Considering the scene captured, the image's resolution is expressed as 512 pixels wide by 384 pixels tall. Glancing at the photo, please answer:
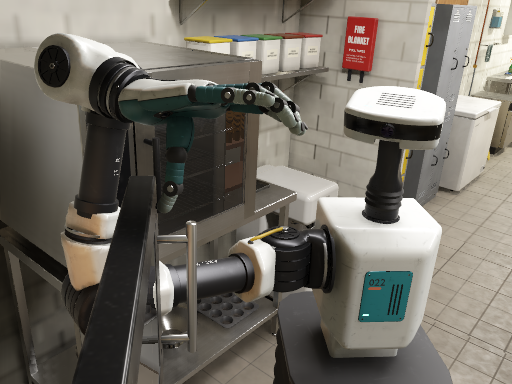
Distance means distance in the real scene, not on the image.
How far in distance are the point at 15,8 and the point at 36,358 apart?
4.948 feet

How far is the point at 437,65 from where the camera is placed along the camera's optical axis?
3.810m

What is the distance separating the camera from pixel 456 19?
12.267 feet

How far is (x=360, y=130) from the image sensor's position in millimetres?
744

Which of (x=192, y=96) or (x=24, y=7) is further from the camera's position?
(x=24, y=7)

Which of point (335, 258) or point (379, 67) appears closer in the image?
point (335, 258)

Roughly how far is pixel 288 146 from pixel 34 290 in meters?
1.844

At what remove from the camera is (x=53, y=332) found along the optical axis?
2182 mm

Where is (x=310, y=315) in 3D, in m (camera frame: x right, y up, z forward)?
(0.124, -0.282, 1.067)

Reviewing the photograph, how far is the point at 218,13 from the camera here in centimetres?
239.9

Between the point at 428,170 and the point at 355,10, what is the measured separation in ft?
6.863

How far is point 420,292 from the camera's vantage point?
0.845 m

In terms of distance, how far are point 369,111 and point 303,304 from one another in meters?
0.548

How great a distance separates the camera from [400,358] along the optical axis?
0.951 m

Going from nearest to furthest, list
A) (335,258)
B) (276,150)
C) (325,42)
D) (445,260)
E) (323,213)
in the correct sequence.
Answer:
(335,258) < (323,213) < (325,42) < (276,150) < (445,260)

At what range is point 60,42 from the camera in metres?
0.493

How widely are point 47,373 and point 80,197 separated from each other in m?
1.835

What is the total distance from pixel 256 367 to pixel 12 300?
1.225 metres

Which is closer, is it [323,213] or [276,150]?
[323,213]

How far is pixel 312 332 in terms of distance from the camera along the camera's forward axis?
1013mm

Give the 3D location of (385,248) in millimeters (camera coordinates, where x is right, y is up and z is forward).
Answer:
(224, -98, 808)

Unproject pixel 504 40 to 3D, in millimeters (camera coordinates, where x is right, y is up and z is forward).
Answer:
(3543, 2160, 6666)

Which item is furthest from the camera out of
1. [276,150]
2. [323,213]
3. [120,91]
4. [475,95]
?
[475,95]
